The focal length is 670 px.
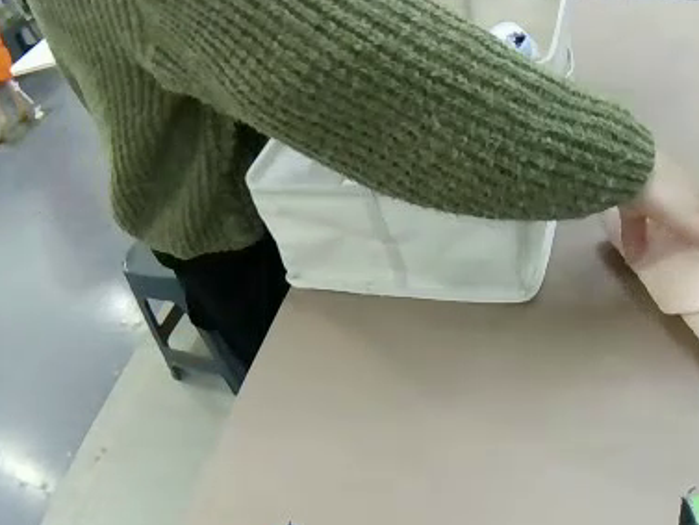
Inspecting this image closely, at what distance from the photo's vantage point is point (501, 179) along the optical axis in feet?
1.417

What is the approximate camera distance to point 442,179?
1.448ft

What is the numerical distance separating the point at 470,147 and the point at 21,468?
1.871 metres

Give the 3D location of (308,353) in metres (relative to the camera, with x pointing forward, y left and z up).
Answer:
(0.665, 0.041, -0.090)

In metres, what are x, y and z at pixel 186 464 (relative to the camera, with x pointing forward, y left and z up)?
(1.664, 0.433, -0.514)

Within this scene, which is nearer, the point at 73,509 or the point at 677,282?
the point at 677,282

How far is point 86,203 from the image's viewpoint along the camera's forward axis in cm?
276.7

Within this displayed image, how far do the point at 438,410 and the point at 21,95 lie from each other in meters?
3.759

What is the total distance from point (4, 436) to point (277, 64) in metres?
1.944

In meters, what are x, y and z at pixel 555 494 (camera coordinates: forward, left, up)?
(0.496, -0.163, -0.184)

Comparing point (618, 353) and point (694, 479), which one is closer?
point (694, 479)

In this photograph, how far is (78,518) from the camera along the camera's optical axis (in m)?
1.621

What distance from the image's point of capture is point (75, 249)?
2.536 meters

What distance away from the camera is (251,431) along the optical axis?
0.616 metres

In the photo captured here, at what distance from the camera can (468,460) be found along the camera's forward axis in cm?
53.7

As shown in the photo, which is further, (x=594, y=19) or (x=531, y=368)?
(x=594, y=19)

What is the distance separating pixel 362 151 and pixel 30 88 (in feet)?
14.318

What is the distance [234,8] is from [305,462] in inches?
14.93

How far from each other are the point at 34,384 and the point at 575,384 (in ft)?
6.424

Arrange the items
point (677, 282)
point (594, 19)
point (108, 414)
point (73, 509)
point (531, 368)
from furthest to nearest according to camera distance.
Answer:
point (108, 414) → point (73, 509) → point (594, 19) → point (531, 368) → point (677, 282)

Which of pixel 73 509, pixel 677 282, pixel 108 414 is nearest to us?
pixel 677 282

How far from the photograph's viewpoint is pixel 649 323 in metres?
0.586

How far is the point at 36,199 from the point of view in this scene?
115.31 inches
